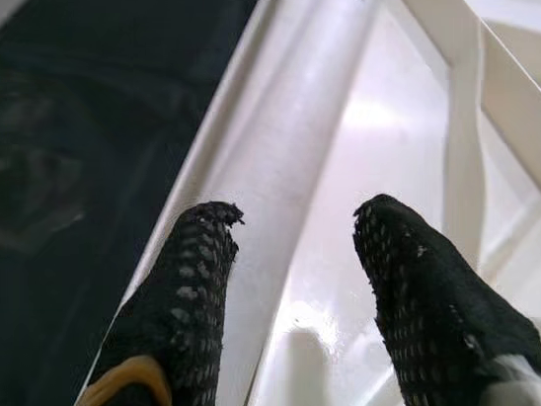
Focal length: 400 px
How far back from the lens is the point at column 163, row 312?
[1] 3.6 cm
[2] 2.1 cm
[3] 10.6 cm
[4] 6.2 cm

4

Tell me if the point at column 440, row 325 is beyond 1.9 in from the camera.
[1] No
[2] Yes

2

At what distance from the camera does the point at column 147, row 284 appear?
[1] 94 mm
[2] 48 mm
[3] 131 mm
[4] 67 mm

4

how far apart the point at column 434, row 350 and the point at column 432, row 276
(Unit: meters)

0.011 m

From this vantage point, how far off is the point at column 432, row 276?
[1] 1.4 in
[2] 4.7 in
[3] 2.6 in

3

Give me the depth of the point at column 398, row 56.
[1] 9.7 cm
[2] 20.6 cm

2

